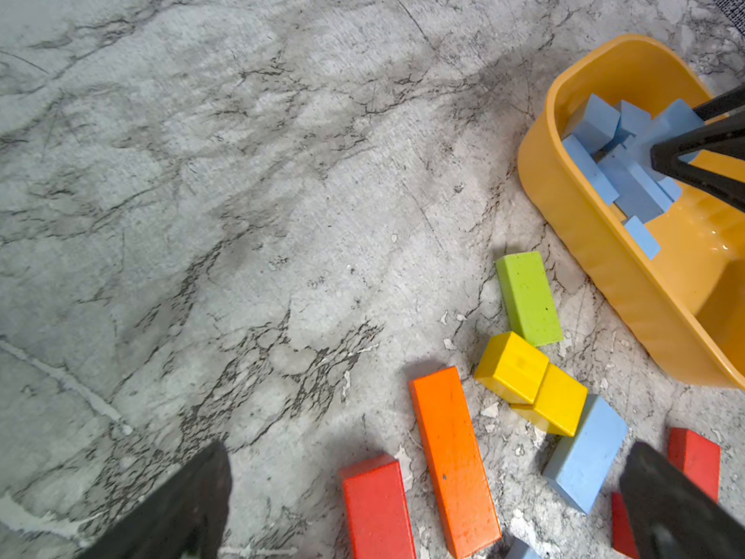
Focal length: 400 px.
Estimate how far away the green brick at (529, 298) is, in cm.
27.5
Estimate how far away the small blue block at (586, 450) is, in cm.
23.1
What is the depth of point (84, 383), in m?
0.192
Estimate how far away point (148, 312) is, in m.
0.209
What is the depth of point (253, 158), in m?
0.250
